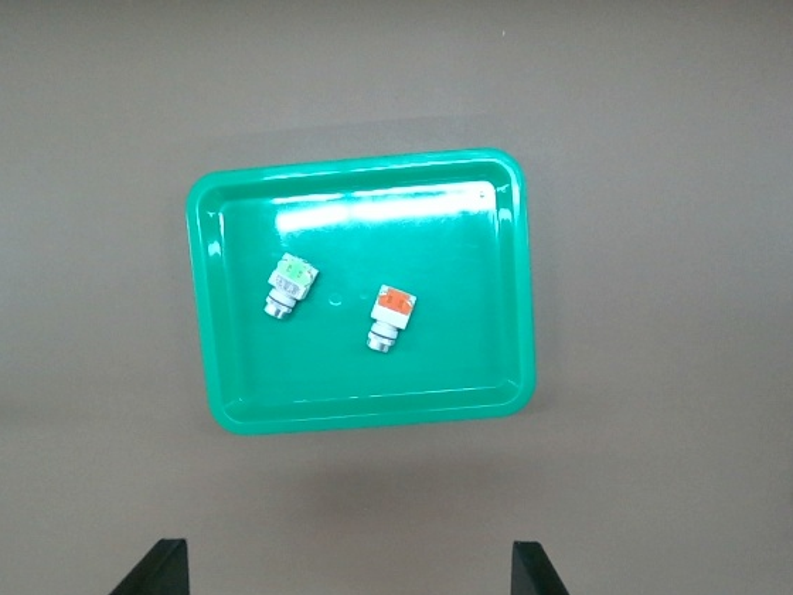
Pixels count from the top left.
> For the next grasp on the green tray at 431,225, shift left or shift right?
right
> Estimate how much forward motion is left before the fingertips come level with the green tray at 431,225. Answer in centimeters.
41.4 cm
